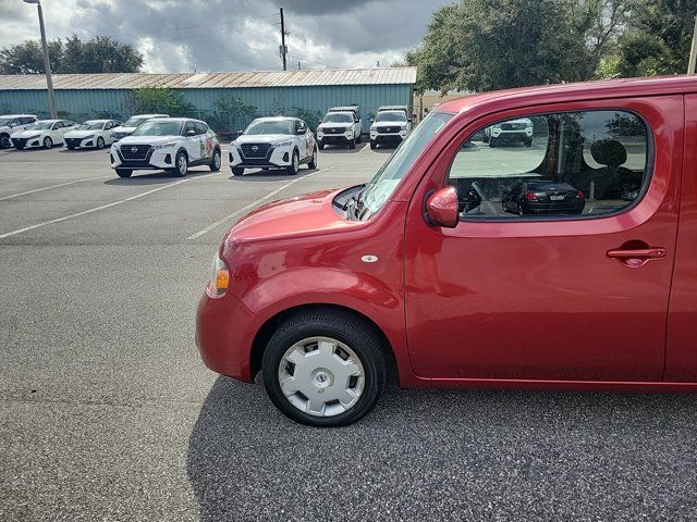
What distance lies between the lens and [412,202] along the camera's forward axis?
2.80 m

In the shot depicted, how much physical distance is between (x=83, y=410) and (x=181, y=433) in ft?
2.31

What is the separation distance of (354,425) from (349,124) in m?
24.9

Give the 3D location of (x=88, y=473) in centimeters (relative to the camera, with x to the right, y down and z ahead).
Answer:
(-126, 104, 273)

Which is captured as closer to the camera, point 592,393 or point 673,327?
point 673,327

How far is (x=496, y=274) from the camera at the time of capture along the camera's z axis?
9.09 ft

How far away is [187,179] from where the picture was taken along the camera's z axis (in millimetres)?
15570

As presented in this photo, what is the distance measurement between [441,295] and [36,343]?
3316mm

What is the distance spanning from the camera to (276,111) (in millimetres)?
38250

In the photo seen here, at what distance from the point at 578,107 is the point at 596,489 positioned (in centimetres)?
180

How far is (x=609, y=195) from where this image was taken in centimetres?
277

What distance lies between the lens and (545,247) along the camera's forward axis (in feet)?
8.94

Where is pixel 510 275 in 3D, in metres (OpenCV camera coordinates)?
(0.80, 0.07, 2.77)

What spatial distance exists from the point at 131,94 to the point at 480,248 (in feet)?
138

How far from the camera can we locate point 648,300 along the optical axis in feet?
8.91

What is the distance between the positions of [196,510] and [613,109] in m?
2.68

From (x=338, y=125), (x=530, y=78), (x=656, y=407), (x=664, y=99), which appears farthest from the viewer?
(x=530, y=78)

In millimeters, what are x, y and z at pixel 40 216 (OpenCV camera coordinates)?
(-5520, -791, 10078)

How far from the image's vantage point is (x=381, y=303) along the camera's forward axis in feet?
9.36

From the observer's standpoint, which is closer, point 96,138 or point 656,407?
point 656,407

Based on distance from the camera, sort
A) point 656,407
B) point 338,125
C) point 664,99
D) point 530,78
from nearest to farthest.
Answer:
point 664,99 < point 656,407 < point 338,125 < point 530,78

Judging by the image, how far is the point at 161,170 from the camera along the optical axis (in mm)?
15609

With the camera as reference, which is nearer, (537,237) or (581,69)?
(537,237)
